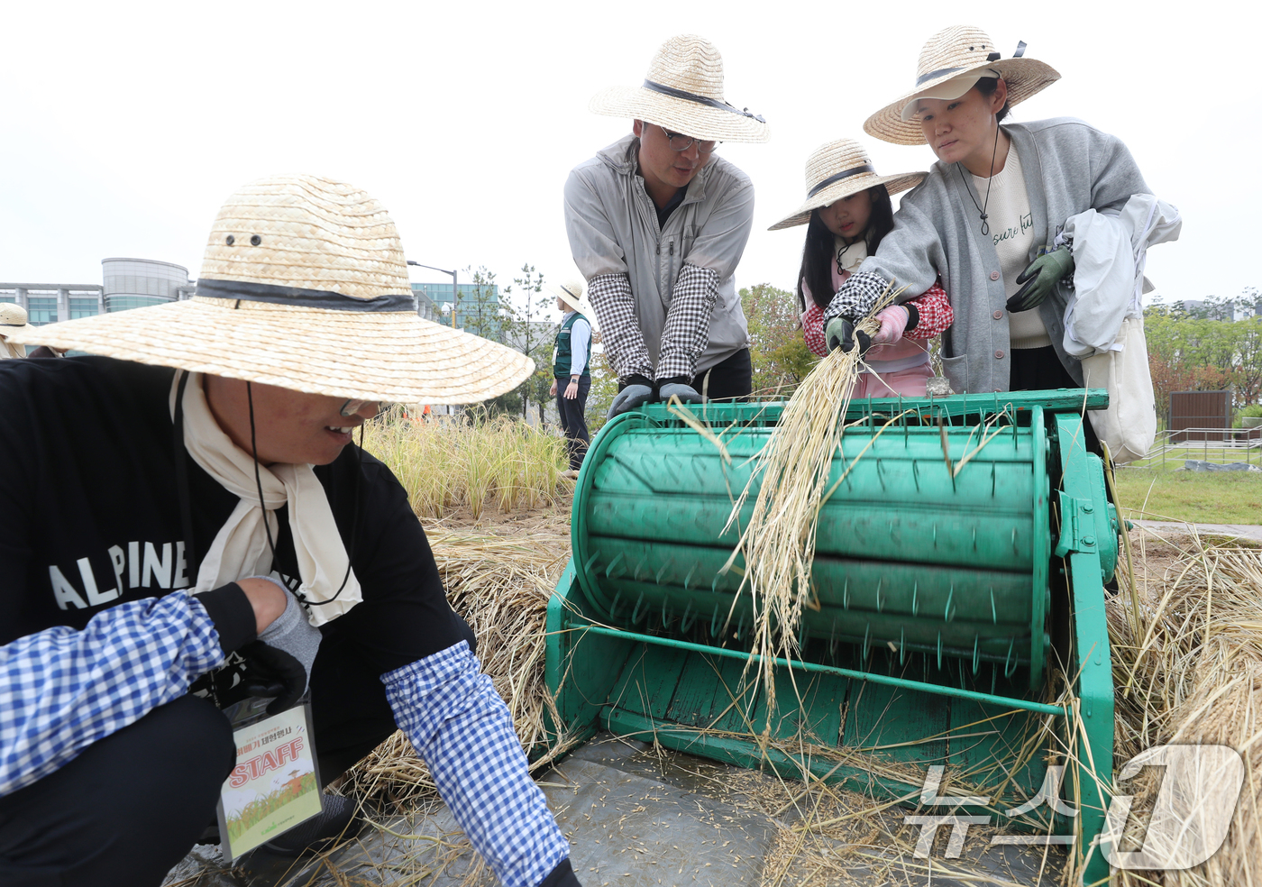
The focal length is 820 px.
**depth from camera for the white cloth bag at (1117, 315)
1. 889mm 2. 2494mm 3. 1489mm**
3. 1489mm

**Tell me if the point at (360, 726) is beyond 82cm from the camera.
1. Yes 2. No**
1. Yes

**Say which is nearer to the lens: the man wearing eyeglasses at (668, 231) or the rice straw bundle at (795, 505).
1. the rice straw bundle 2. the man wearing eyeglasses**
1. the rice straw bundle

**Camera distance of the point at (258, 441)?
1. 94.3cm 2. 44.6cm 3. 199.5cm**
1. 94.3cm

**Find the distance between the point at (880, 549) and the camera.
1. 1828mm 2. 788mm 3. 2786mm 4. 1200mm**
4. 1200mm

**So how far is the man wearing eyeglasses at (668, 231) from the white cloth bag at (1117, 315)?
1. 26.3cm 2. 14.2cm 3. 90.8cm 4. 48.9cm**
3. 90.8cm

